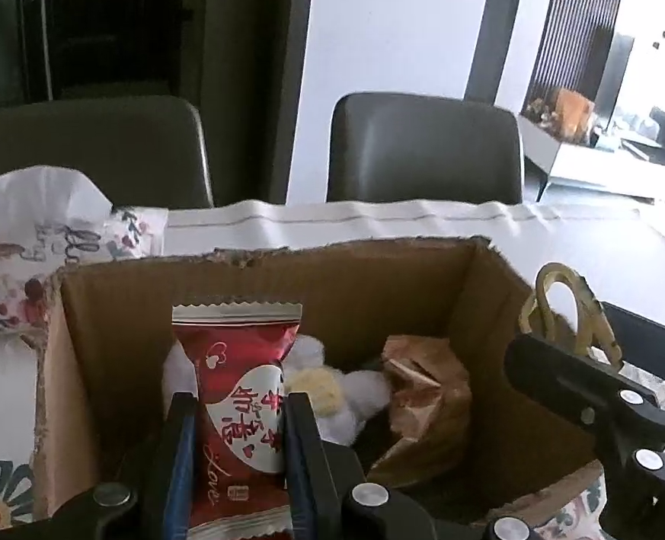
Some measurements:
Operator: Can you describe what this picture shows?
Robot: A gripper holds a red wrapped packet over an open cardboard box containing a white and yellow plush item and a crinkled brown packet, on a table with a white cloth and dark chairs behind it.
Operator: Can you measure the brown packet located at (420, 404) to the red snack packet located at (238, 419)?
Robot: Roughly 141 mm.
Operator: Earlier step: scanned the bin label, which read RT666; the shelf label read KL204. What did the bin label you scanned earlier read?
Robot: RT666
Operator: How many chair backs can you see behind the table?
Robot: Two
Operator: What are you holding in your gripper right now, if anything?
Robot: A red packet with white lettering
Operator: How much distance lies between the spot at (577, 433) and the open cardboard box located at (91, 365), point to point?
Robot: Roughly 252 mm in a straight line.
